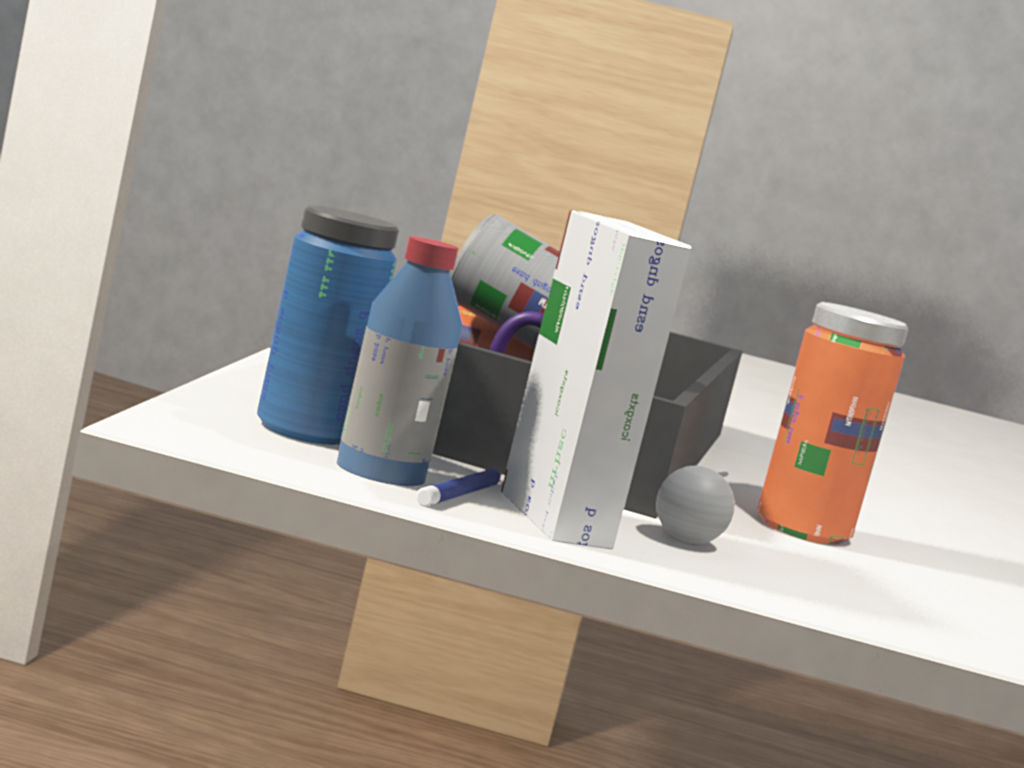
> Depth reading at the pen at 458,487?
0.96 m.
> Along the camera's viewing axis, how much farther is the jar at 832,424 than the box at 593,377?
0.16 m.
> How far from the camera would you say the spot at 558,25 is?
2.37 m.
> The spot at 944,67 is how far from the camera?
3.67 m.
> How far away does the spot at 710,446 sit from the point where this was shot?
1.33 m.
